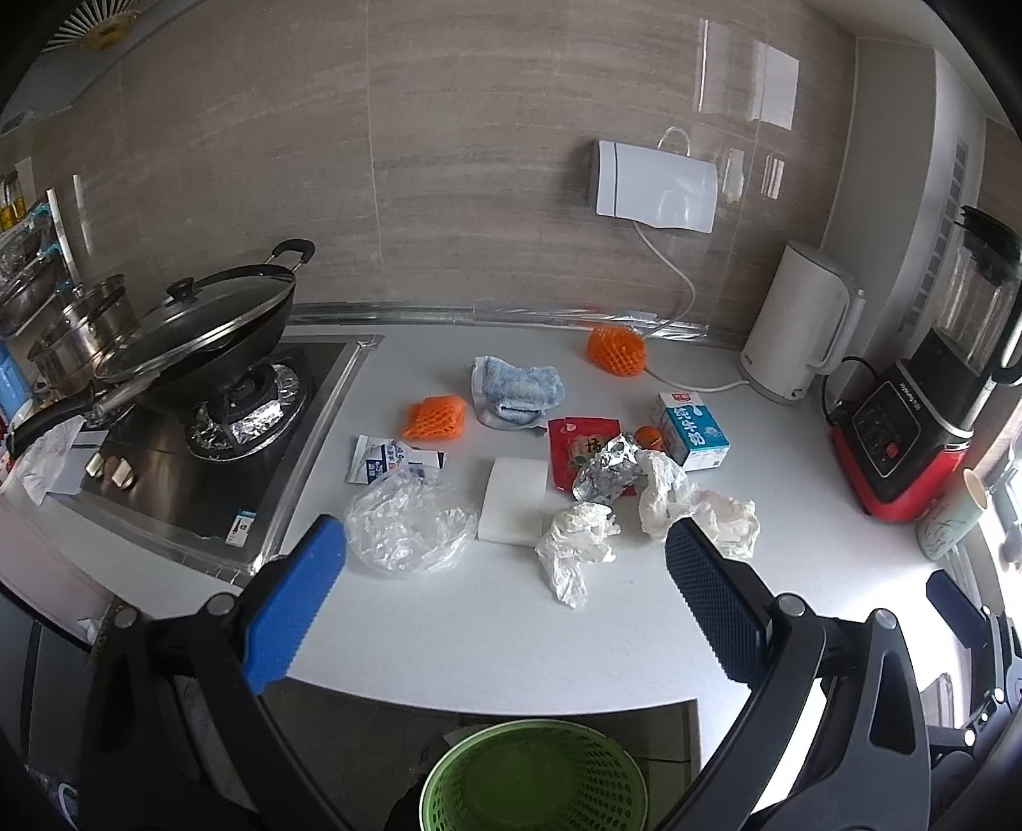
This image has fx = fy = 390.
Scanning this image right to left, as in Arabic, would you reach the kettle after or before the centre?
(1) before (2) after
1
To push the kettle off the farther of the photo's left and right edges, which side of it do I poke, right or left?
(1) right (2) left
1
